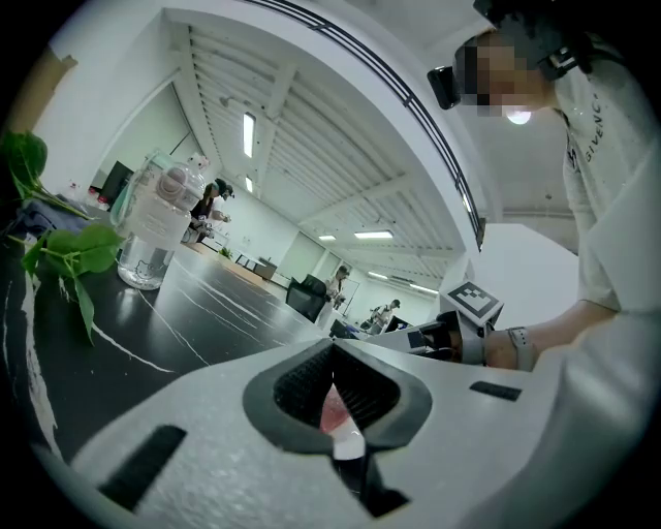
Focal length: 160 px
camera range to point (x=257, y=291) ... 0.49 m
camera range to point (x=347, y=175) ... 2.47 m
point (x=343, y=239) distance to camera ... 4.52 m
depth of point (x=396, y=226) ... 3.10 m
